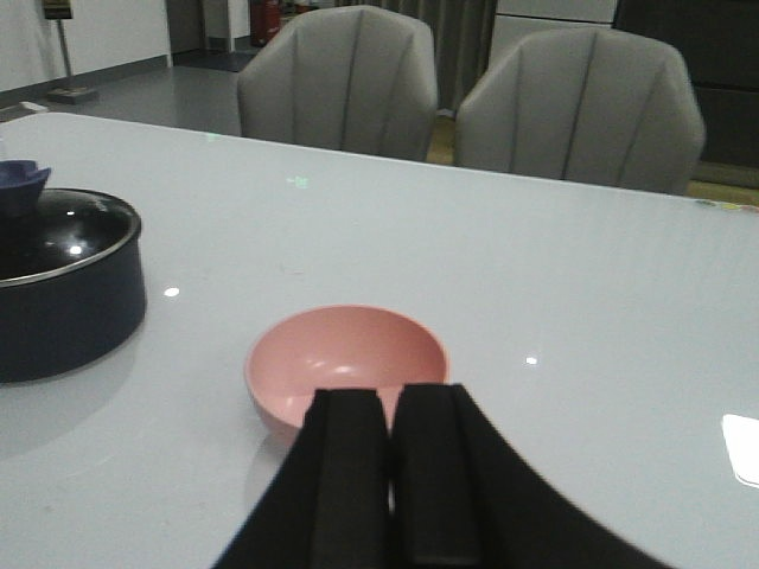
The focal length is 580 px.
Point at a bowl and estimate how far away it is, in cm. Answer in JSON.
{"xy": [340, 346], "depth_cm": 43.9}
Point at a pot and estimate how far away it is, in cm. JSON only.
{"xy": [72, 285], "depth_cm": 41.5}
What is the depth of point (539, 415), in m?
0.431
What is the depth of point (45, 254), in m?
0.424
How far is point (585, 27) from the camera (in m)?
1.238
